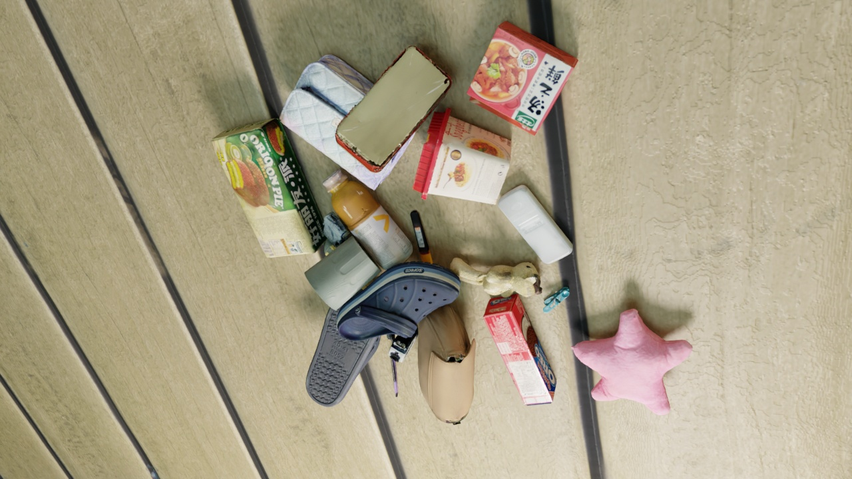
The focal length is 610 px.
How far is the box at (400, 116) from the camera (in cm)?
84.7
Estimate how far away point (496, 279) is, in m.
0.975
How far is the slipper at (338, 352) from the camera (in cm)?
118.5
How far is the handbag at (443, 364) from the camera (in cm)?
109.3
